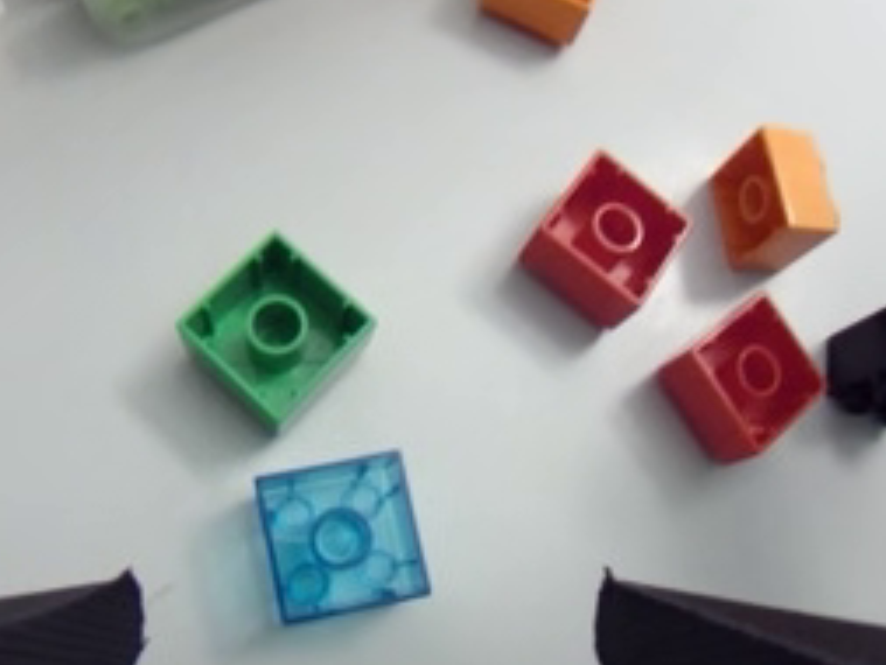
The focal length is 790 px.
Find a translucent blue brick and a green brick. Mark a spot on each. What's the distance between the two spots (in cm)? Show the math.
Translucent blue brick: at (348, 568), depth ≈ 16.3 cm
Green brick: at (278, 327), depth ≈ 18.3 cm
Offset in the image plane ≈ 5.5 cm
Depth offset = 18.3 - 16.3 = 2.0 cm
Distance = sqrt(offset in the image plane^2 + depth offset^2) = sqrt(5.5^2 + 2.0^2) = 5.9 cm
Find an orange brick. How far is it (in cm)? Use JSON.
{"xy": [768, 187], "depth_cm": 19.2}
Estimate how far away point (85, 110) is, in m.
0.203
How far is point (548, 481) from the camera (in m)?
0.192
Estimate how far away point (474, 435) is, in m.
0.193
